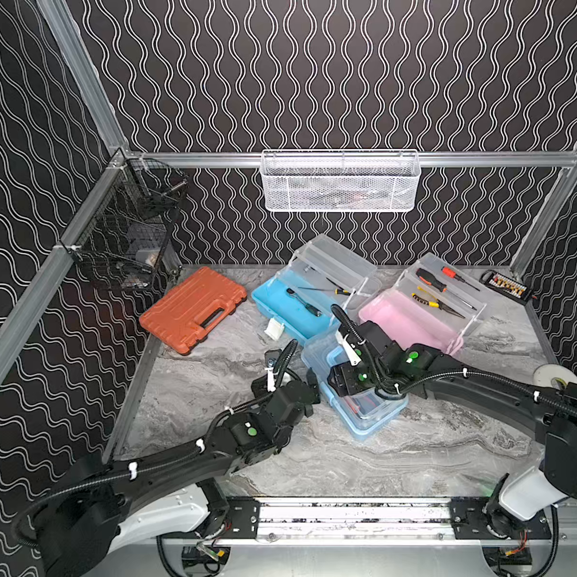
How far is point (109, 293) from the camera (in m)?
0.909
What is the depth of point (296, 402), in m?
0.606
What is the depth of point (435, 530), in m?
0.750
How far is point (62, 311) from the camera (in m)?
0.738
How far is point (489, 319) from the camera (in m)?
1.072
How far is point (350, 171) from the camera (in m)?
0.603
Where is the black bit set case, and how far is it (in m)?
(511, 287), 1.148 m
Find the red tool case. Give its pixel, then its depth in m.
(180, 319), 1.027 m
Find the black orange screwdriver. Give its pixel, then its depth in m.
(429, 278), 1.023 m
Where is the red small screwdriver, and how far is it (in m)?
(450, 272), 1.047 m
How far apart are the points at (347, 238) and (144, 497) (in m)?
0.911
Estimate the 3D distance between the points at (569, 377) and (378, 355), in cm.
65.5
